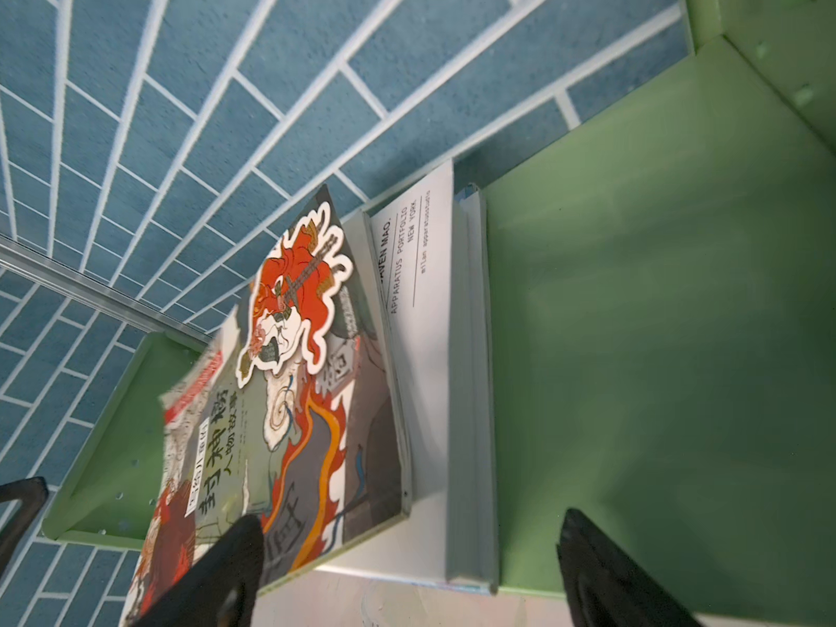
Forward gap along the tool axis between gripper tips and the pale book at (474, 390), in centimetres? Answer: Looks like 5.1 cm.
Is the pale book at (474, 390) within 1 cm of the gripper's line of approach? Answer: no
